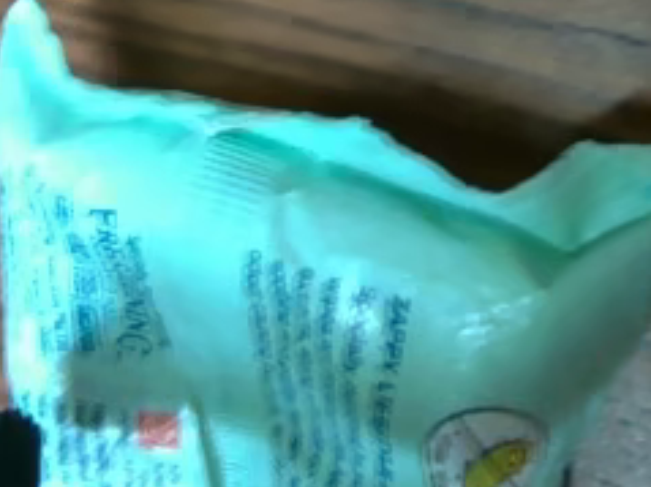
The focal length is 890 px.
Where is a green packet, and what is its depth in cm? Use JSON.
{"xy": [322, 333], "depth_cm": 8.3}
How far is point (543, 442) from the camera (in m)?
0.083
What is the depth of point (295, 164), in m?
0.084
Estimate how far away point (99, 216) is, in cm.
9.1
